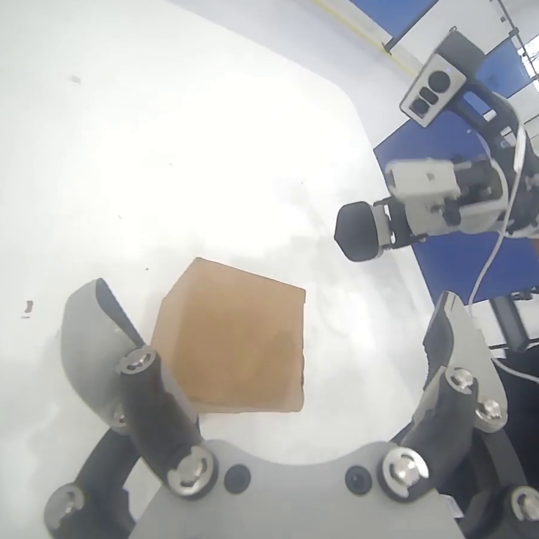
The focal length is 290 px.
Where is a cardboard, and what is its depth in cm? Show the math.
Location: (227, 335)
Edge pixels: (226, 411), (229, 266)
Size in the image = √((229 − 226)² + (411 − 266)²) = 145 px
Physical size ≈ 8.1 cm
Distance from the camera = focal length × physical size ÷ size in the image = 290 × 8.1 ÷ 145 = 16.2 cm
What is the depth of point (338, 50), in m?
2.398
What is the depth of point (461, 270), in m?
0.545
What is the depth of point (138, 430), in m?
0.065
